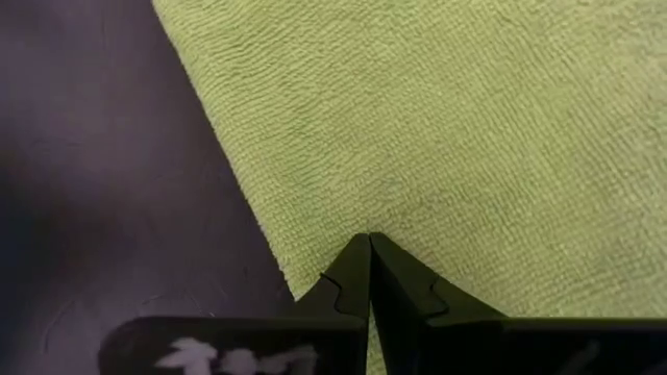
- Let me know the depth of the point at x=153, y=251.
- 129mm
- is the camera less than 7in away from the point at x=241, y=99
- Yes
